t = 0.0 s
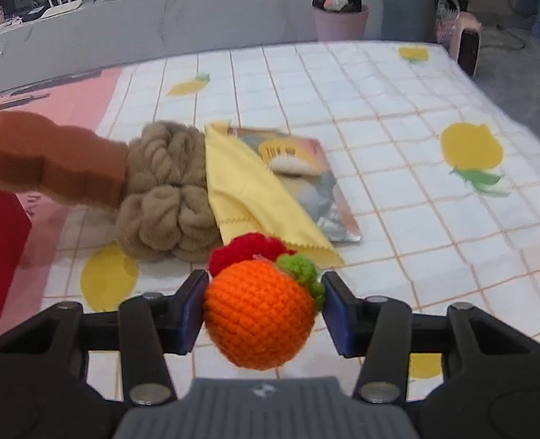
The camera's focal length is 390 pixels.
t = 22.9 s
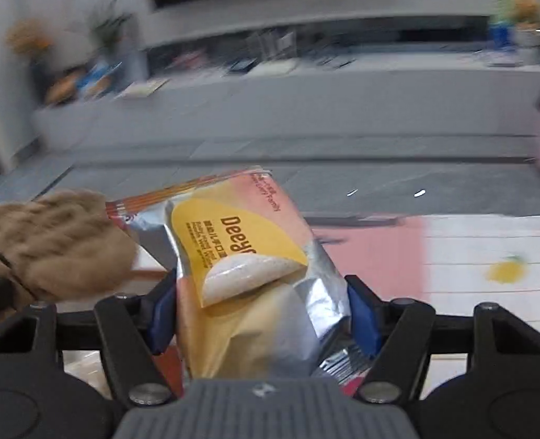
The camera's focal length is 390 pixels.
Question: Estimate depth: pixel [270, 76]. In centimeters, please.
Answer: 157.3 cm

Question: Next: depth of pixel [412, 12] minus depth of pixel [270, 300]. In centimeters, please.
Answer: 133.5 cm

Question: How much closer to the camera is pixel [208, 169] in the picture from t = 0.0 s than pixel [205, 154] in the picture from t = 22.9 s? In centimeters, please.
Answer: 147.7 cm

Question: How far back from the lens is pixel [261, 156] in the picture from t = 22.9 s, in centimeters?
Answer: 164.3 cm

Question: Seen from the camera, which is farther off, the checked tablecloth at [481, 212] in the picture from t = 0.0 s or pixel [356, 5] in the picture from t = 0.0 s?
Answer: Pixel [356, 5] in the picture from t = 0.0 s

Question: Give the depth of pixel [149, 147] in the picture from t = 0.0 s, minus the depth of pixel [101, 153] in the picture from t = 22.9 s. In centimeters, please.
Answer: -173.2 cm

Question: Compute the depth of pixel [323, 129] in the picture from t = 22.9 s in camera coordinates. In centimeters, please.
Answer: 165.1 cm

